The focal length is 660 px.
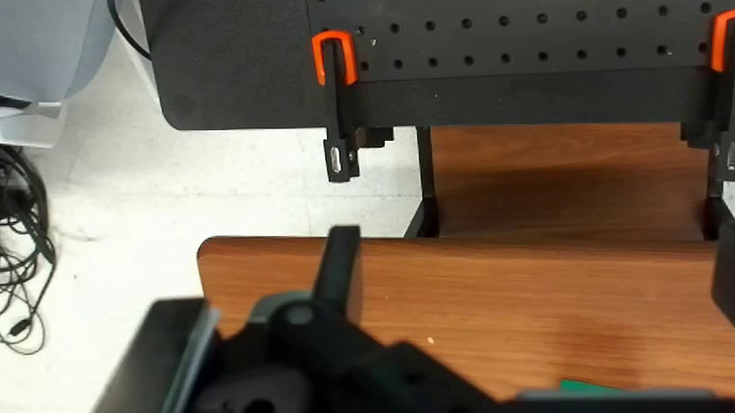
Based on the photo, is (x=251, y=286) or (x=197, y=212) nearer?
(x=251, y=286)

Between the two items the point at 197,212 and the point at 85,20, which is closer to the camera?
the point at 85,20

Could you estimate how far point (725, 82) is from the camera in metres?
0.377

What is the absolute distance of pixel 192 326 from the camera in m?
0.112

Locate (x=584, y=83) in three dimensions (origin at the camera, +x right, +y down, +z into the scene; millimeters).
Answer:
(142, -81, 415)

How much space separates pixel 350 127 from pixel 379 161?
77.6 cm

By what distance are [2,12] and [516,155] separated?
727mm

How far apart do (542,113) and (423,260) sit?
0.460 ft

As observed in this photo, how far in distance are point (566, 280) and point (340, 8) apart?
24.9 centimetres

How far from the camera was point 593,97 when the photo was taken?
41.7 cm

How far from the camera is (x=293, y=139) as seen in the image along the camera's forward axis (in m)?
1.287

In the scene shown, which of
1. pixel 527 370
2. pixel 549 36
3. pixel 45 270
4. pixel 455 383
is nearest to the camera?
pixel 455 383

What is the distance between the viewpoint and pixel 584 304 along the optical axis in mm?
465

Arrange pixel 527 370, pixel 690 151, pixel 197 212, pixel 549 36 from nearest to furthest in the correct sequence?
1. pixel 549 36
2. pixel 527 370
3. pixel 690 151
4. pixel 197 212

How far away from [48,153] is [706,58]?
4.635 feet

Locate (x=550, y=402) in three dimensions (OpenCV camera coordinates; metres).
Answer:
(0.027, 0.028, 0.094)

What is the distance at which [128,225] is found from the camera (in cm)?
149.8

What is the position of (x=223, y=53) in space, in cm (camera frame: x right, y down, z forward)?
(-11.0, -11.9, 51.2)

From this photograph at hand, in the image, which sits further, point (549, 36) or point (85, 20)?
point (85, 20)

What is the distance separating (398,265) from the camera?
0.497 metres

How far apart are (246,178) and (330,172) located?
90.2 centimetres

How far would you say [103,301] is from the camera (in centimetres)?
160.9

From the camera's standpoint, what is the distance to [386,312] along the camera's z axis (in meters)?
0.516
